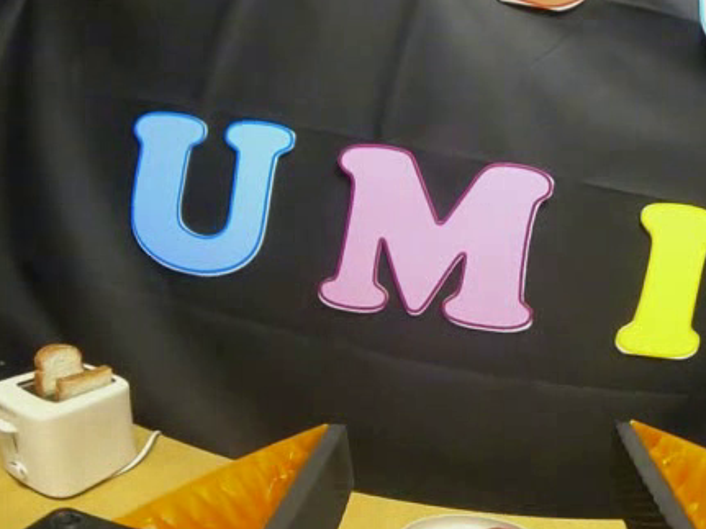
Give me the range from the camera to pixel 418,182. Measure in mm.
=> 809 millimetres.
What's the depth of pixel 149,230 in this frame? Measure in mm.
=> 922 millimetres.
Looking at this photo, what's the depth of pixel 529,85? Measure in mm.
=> 769 millimetres.
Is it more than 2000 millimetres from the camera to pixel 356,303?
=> Nope.
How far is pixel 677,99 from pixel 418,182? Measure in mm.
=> 458 millimetres.
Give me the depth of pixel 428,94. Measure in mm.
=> 806 millimetres.
